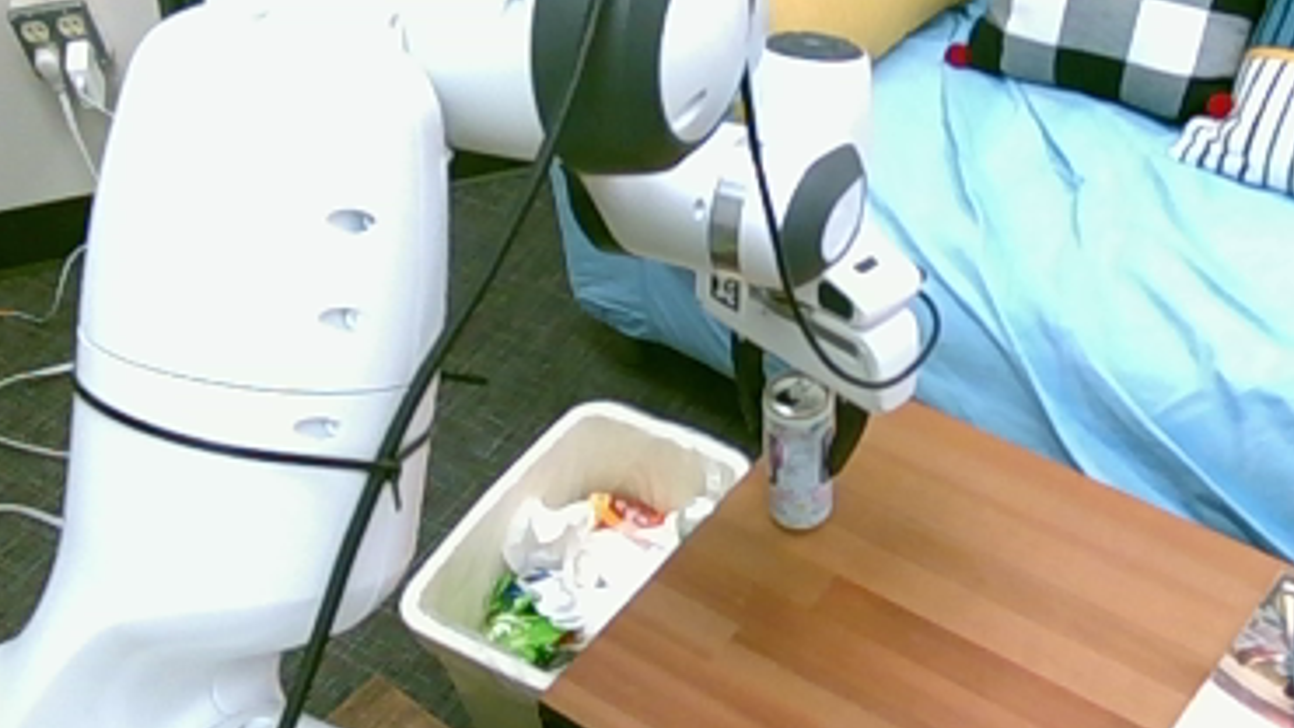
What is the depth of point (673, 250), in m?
0.88
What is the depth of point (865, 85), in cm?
90.4
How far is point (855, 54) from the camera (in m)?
0.89
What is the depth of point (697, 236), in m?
0.86
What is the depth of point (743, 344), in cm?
109.8
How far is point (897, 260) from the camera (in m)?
0.98
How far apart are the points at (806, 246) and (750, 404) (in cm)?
29.6
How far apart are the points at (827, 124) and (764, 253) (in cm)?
9.5
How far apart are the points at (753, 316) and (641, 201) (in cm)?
21.3
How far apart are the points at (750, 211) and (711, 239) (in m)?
0.03
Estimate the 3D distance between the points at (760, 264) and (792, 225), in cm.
3.4
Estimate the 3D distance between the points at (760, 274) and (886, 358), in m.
0.14
